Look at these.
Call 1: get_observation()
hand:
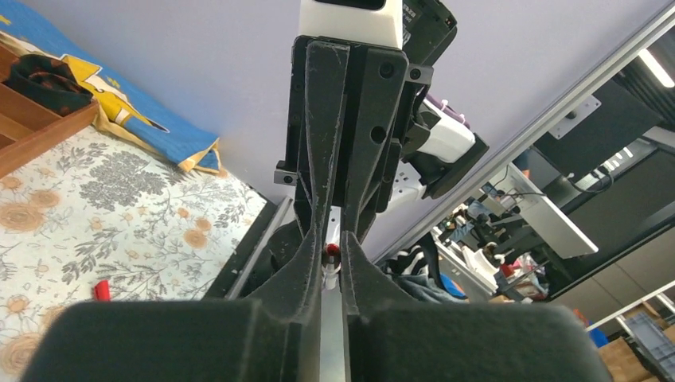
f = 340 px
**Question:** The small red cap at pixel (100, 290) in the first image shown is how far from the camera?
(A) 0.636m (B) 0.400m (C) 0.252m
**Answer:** B

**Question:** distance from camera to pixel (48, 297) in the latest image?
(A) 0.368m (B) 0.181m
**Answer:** A

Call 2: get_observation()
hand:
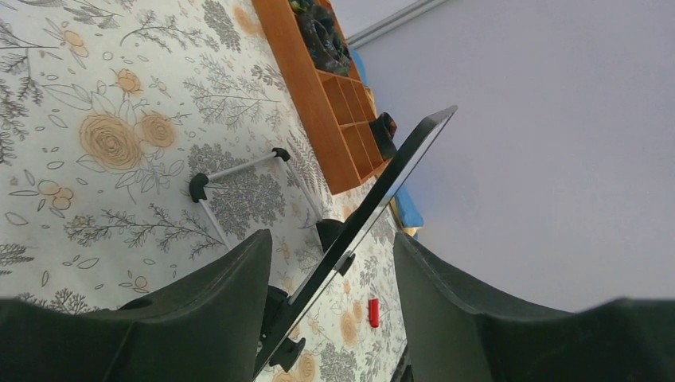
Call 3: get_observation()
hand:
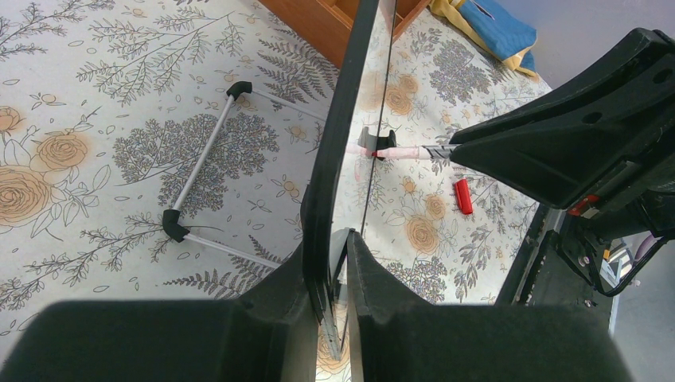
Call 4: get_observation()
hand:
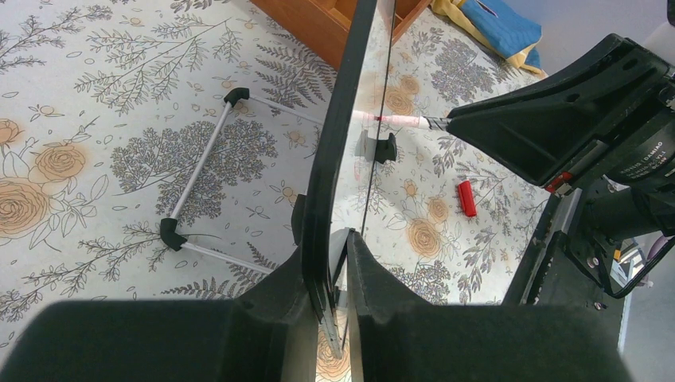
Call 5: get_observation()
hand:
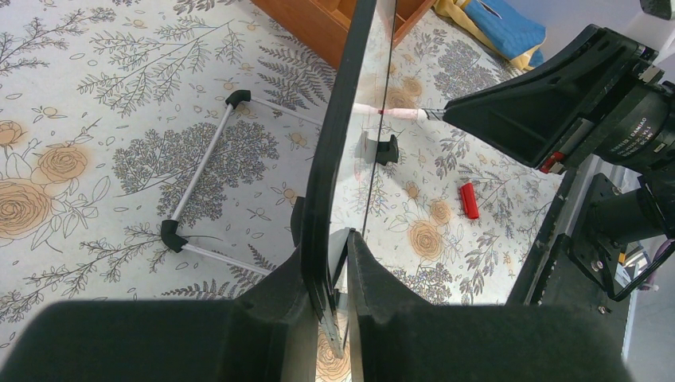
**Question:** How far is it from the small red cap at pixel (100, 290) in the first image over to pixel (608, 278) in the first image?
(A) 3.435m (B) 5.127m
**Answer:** B

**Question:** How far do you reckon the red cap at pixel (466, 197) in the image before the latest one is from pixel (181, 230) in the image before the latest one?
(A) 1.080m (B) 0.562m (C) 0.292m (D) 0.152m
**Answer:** C

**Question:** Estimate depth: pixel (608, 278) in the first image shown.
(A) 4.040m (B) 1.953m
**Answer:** A

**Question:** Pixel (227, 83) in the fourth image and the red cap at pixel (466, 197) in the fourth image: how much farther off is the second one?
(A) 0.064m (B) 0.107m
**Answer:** A

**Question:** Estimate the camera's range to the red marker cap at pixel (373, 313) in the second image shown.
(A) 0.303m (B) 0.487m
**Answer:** B

